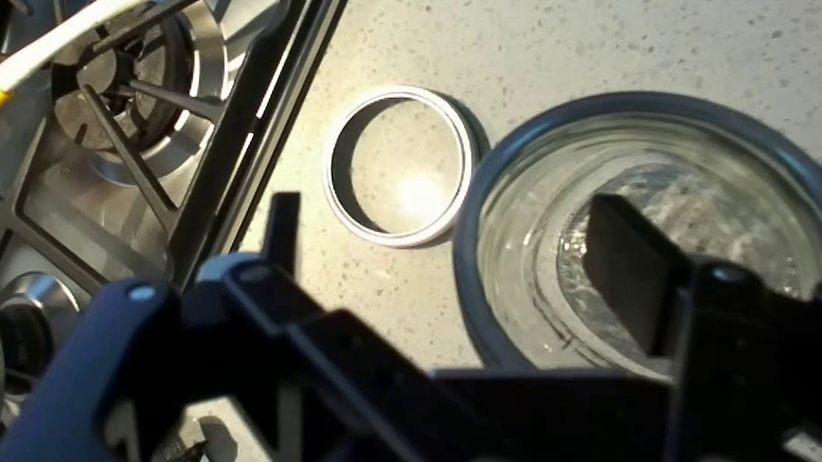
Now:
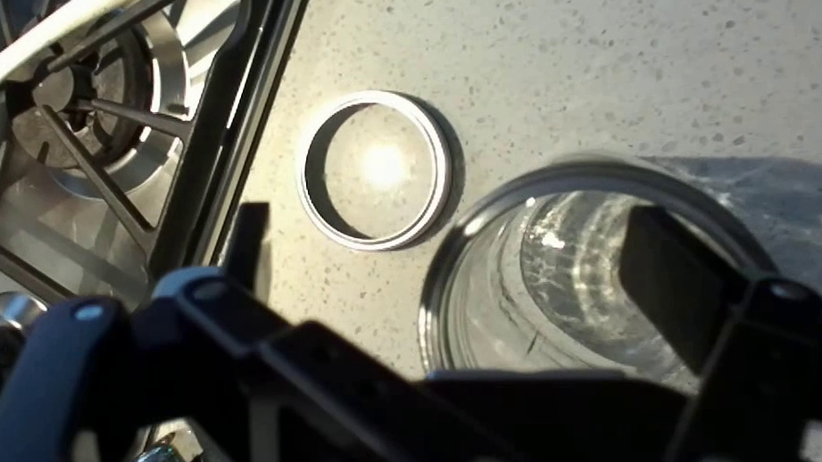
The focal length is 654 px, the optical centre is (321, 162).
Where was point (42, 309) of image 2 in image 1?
[65, 292]
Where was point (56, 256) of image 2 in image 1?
[83, 239]
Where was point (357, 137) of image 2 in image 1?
[386, 133]
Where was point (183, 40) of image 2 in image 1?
[225, 35]
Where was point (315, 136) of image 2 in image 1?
[344, 129]
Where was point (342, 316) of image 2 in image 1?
[357, 313]
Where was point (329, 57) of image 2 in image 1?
[365, 53]
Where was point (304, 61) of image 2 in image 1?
[340, 57]
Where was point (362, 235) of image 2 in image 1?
[383, 230]
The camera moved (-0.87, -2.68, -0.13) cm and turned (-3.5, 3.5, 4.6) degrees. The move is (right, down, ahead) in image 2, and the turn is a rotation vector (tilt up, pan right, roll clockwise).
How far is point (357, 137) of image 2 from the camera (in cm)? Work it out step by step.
Same point in image 1: (386, 133)
Lens distortion: small
Corrected for the turn = (386, 133) rotated by (3.5, -3.5, -4.6) degrees = (342, 90)
Parallax in y = 90 - 137 = -47 px
Pixels from centre = 90 - 162 = -72 px
Depth = (focal length × move down - pixels from centre × move ahead) / parallax = (654 × (-2.68) - (-72) × (-0.13)) / (-47) = (-1752.72 - 9.36) / (-47) = -1762.08 / (-47) = 37.5 cm
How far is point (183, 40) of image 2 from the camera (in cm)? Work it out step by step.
Same point in image 1: (225, 35)
Lens distortion: small
Corrected for the turn = (225, 35) rotated by (3.5, -3.5, -4.6) degrees = (170, 1)
Parallax in y = 1 - 40 = -39 px
Pixels from centre = 1 - 162 = -161 px
Depth = (focal length × move down - pixels from centre × move ahead) / parallax = (654 × (-2.68) - (-161) × (-0.13)) / (-39) = (-1752.72 - 20.93) / (-39) = -1773.65 / (-39) = 45.5 cm
